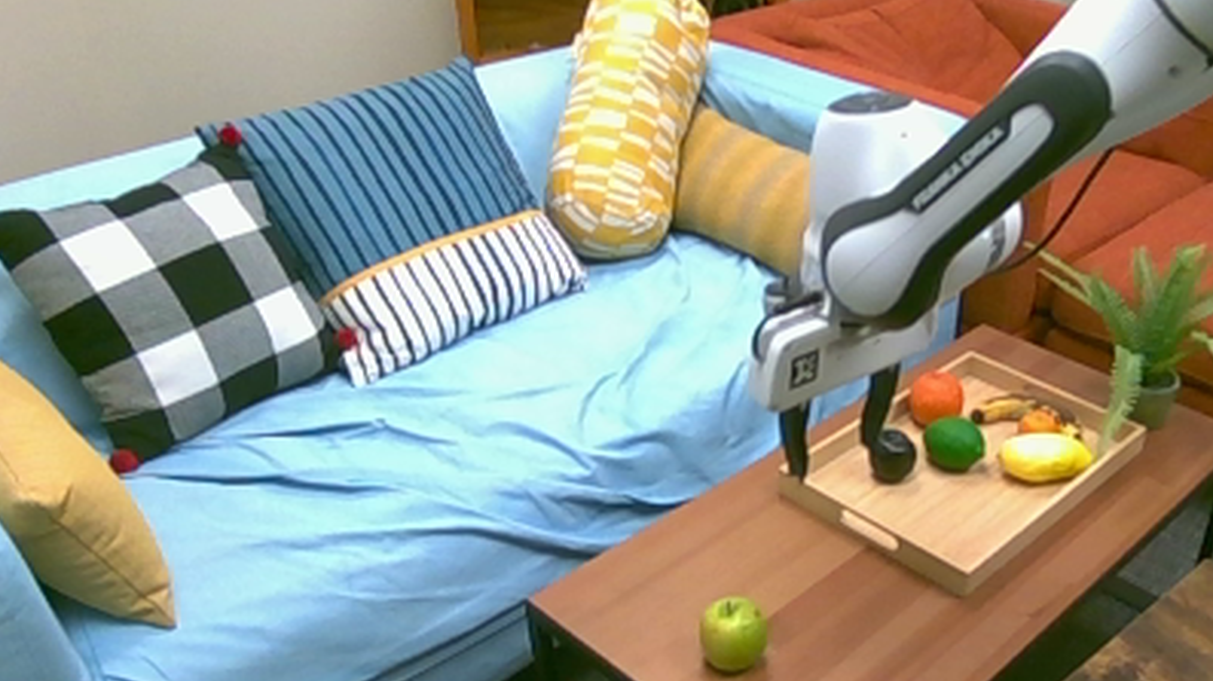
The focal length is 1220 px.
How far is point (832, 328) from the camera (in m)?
1.041
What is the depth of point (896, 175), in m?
0.952
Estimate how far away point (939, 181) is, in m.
0.823
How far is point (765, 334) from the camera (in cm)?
101.3
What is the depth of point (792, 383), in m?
1.044
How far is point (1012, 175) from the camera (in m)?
0.796
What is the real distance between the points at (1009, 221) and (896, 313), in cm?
13.8
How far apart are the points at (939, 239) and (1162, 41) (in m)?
0.188
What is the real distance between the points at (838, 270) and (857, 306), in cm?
3.0
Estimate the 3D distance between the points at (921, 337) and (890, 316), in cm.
25.1
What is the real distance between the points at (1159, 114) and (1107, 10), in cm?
7.6
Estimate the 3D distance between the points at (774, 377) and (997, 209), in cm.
27.7
